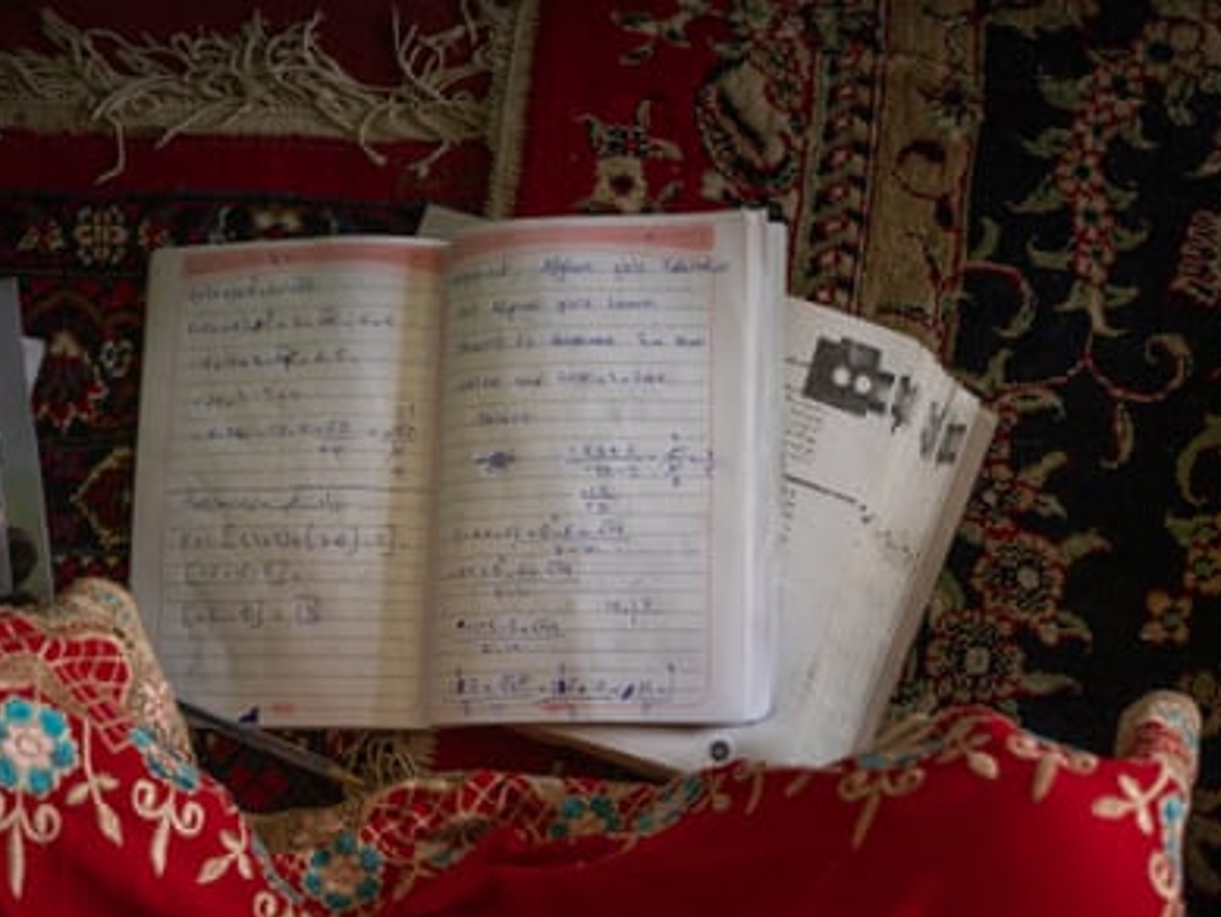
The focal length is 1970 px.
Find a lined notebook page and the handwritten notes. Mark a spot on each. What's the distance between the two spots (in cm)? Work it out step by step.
Lined notebook page: pixel (597, 472), depth ≈ 79.8 cm
Handwritten notes: pixel (459, 475), depth ≈ 80.8 cm
Offset in the image plane ≈ 5.7 cm
Depth offset = 80.8 − 79.8 = 1.0 cm
Distance = √(offset in the image plane² + depth offset²) = √(5.7² + 1.0²) = 5.8 cm
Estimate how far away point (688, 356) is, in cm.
80.3
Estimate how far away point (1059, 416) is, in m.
0.833
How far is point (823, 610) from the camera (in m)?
0.807
